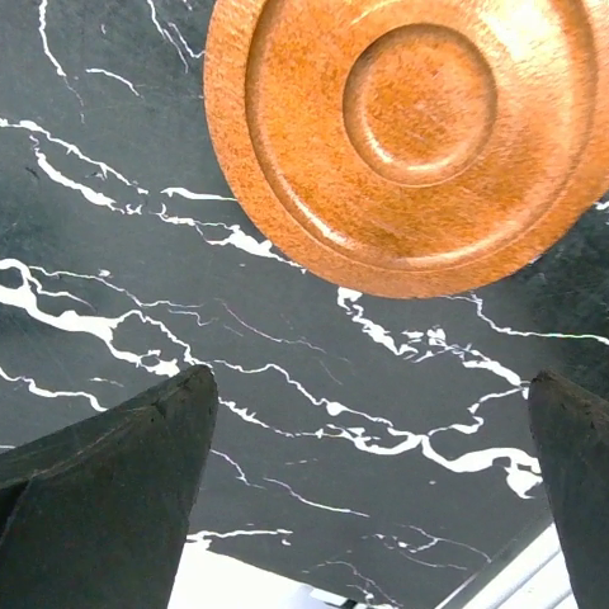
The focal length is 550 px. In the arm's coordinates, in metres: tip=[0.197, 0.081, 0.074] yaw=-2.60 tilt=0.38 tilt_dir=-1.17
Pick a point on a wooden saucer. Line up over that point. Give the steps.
Wooden saucer: at (432, 123)
Going straight down, the gripper lands at: (363, 278)
Gap right in the picture ≈ 0.018 m
Gap up in the picture ≈ 0.061 m
Picture right, in the arm's axes = (cos(yaw), sin(yaw)) = (cos(-2.60), sin(-2.60)) = (-0.857, -0.516)
Picture up, in the arm's axes = (-sin(yaw), cos(yaw)) = (0.516, -0.857)
Move = gap right × picture right + gap up × picture up = 0.018 × (-0.857, -0.516) + 0.061 × (0.516, -0.857) = (0.016, -0.062) m
Target = tip + move = (0.197, 0.081) + (0.016, -0.062) = (0.213, 0.019) m
Length of the move = √(0.016² + (-0.062)²) = 0.064 m
Lined up before moving (within 0.02 m)? 0.064 ≥ 0.02, so no
